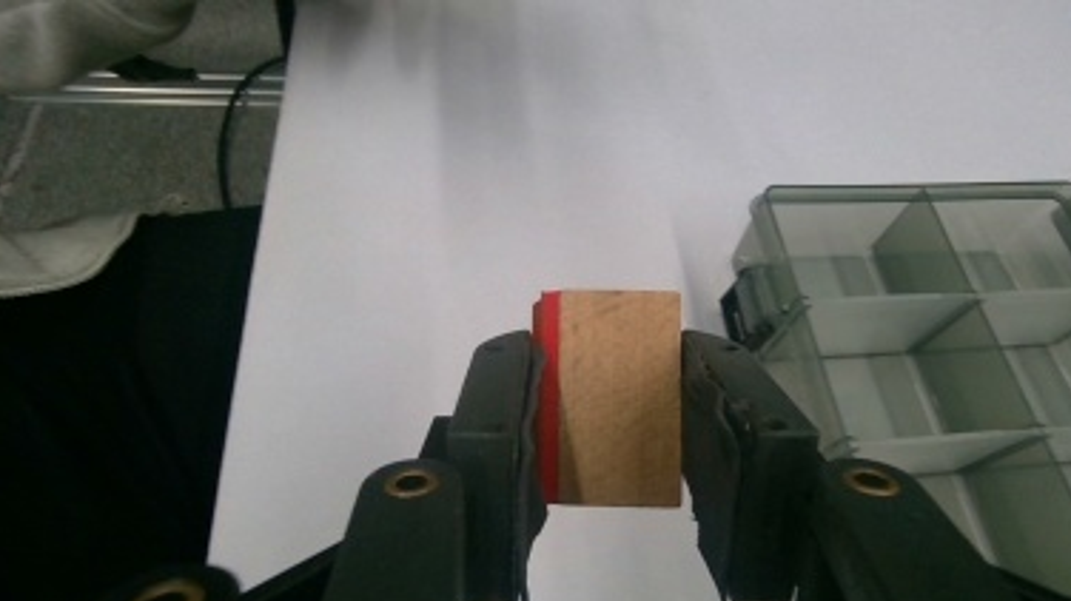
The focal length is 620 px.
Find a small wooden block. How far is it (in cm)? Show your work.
Pixel: (608, 334)
Endpoints: (608, 291), (608, 505)
Size in the image = 505 - 291 = 214 px
True size ≈ 2.9 cm
Distance from the camera = focal length × true size / size in the image = 620 × 2.9 / 214 = 8.4 cm
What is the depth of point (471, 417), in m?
0.073
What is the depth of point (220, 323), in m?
0.340
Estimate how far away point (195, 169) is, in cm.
106.9
